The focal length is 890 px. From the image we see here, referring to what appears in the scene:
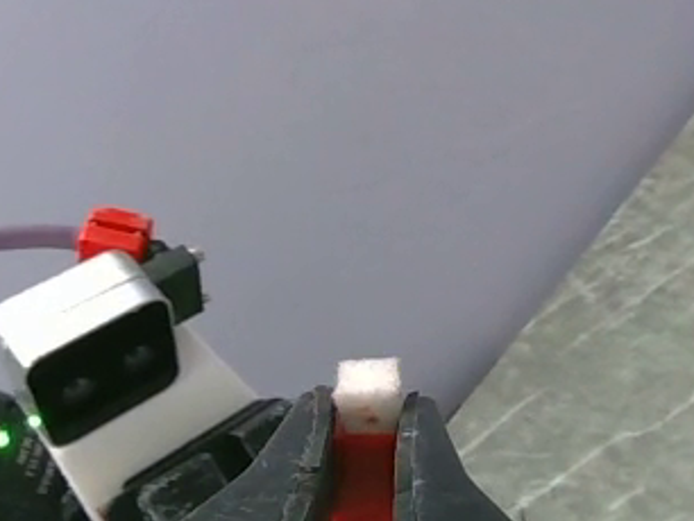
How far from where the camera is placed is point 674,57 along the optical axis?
0.70 m

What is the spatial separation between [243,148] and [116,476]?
1.338 feet

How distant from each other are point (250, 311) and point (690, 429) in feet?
1.07

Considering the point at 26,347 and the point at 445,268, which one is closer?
the point at 26,347

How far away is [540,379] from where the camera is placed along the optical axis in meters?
0.67

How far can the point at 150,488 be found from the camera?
0.23 m

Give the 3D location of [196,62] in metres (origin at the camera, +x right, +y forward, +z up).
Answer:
(-0.099, 0.605, 0.131)

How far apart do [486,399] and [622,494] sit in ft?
0.55

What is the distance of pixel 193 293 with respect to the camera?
0.858 feet

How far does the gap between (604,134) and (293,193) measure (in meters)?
0.26

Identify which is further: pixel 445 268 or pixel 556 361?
pixel 445 268

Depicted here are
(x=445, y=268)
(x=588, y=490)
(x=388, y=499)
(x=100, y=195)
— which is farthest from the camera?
(x=445, y=268)

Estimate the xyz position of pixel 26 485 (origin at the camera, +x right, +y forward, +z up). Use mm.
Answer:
(-106, 297, -75)

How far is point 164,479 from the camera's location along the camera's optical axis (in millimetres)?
234

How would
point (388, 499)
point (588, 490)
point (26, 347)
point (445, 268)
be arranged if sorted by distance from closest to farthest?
point (388, 499) → point (26, 347) → point (588, 490) → point (445, 268)

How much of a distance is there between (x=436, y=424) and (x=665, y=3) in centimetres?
64.0

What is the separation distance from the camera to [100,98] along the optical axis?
1.959ft

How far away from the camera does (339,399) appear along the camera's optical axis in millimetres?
137

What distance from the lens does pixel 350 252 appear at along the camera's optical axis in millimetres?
685

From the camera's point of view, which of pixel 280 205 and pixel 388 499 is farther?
pixel 280 205

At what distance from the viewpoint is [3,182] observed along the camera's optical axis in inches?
23.58

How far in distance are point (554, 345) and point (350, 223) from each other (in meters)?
0.18

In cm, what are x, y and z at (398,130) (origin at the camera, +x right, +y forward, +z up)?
(3.8, 66.0, 9.5)
